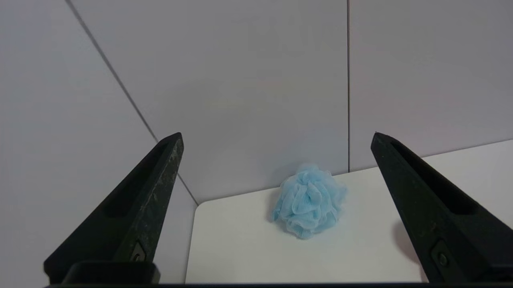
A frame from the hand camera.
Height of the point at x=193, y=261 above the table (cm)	0.0
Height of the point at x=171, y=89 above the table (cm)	32.8
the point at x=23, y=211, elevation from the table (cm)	34.0
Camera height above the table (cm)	51.5
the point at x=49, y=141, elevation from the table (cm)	37.4
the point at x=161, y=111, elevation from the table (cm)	29.0
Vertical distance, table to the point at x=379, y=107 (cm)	17.9
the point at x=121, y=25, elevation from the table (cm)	44.9
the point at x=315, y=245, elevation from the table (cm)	0.0
